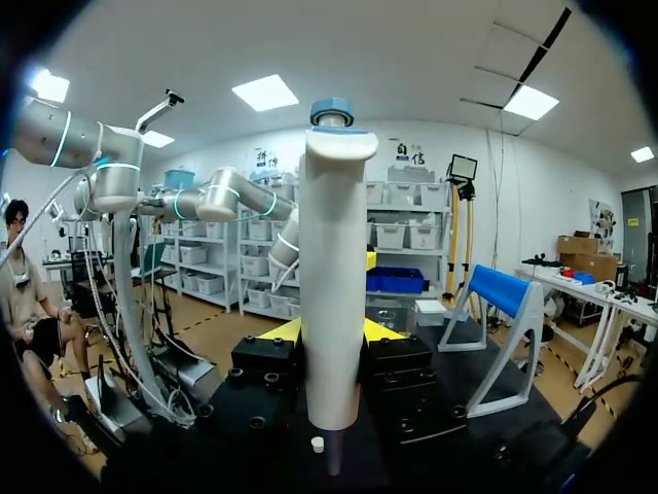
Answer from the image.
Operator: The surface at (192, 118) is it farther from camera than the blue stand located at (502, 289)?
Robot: Yes
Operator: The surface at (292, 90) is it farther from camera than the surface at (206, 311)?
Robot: No
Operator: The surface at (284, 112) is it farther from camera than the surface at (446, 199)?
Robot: Yes
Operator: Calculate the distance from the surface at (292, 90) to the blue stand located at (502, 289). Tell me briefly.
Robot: Close to 2.50 m.
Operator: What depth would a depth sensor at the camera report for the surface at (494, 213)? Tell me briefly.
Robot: Estimated at 2.20 m.
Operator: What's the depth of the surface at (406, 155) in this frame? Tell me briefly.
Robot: It's about 2.47 m away.
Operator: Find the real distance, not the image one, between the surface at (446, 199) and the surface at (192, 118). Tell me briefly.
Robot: approx 3.38 m
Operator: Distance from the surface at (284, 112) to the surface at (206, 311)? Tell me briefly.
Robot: Approximately 2.83 m.
